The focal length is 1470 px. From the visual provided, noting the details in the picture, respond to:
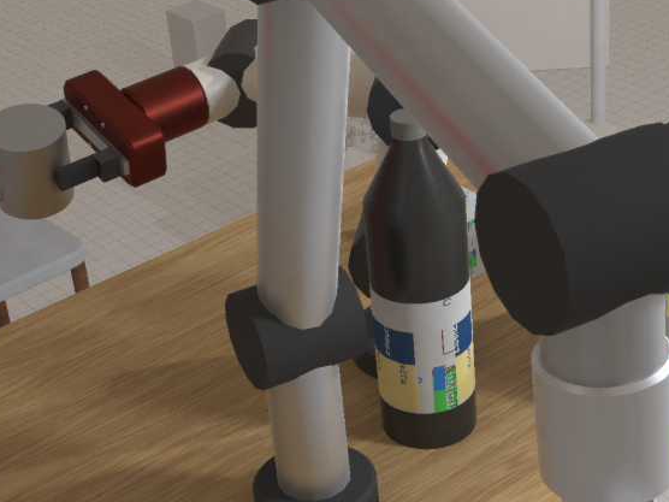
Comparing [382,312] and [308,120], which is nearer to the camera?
[308,120]

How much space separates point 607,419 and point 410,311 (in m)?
0.55

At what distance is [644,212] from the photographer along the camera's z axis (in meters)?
0.67

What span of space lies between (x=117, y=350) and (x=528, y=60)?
149.2 cm

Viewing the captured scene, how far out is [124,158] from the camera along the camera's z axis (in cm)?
141.6

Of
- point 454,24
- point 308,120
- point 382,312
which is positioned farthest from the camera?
point 382,312

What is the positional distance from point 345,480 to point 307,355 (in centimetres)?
15.0

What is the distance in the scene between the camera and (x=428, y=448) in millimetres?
1331

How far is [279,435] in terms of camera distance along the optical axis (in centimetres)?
120.6

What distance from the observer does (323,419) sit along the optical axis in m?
1.19

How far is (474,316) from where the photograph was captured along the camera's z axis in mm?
1516

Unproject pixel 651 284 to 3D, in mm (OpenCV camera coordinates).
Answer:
(148, 16, 688)

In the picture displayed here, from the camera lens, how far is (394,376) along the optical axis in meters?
1.30

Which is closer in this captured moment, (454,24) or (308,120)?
(454,24)

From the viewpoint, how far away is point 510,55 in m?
0.77

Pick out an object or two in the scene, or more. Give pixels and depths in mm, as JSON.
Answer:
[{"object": "mug", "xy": [23, 163], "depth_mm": 1375}, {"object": "bottle", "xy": [420, 293], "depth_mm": 1249}]

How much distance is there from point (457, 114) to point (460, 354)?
1.873ft

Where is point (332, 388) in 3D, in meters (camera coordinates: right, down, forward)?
(-0.001, 0.110, 1.186)
